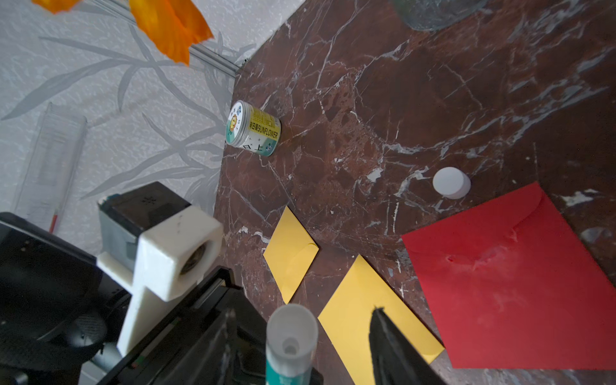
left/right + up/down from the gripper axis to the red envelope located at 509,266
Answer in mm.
158 mm right, 32 mm down
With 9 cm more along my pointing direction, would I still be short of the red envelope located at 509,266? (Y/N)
N
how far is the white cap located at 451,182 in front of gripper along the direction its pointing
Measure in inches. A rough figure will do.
about 4 in
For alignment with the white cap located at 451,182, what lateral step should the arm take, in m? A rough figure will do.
0.13 m right
